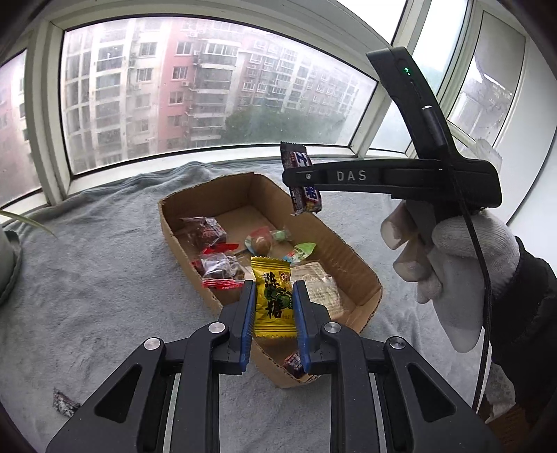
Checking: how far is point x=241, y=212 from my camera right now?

approximately 0.348 meters

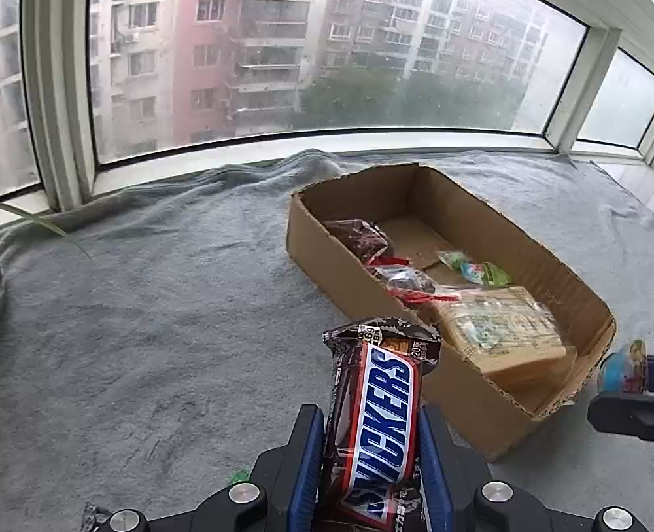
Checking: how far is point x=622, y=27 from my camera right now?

approximately 0.542 meters

